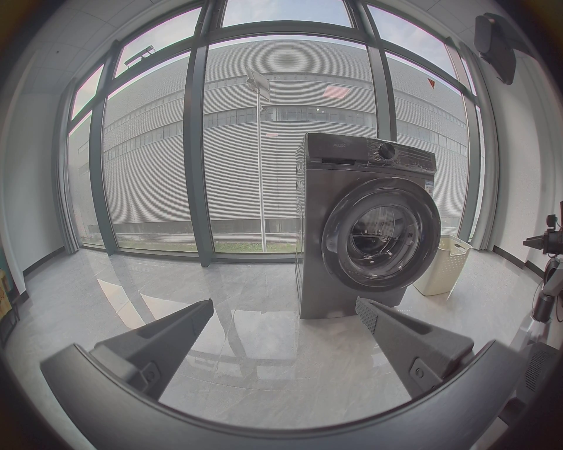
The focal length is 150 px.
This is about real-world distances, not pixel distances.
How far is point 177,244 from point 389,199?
1610mm

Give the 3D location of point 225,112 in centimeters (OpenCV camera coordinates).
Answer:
(-41.4, -84.9, 95.2)

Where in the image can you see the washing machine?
[366, 225]

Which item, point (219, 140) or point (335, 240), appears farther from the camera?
point (219, 140)

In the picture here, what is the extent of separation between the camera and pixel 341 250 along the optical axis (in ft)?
1.691

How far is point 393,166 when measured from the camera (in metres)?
0.447

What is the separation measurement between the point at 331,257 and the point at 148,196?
5.209 feet

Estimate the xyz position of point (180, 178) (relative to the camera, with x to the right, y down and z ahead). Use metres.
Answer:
(-0.828, -0.383, 1.096)

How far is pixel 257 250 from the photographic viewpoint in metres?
1.283

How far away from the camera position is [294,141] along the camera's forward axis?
3.334 feet

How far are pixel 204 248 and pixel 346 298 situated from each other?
1.047 metres

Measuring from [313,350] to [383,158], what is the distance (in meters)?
0.800

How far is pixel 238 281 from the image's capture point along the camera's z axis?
998 mm

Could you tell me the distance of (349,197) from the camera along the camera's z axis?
465mm

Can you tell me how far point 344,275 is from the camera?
0.556 meters

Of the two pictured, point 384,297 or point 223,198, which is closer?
point 384,297

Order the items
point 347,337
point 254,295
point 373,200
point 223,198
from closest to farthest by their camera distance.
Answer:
point 373,200
point 347,337
point 254,295
point 223,198

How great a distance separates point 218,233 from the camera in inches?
48.93
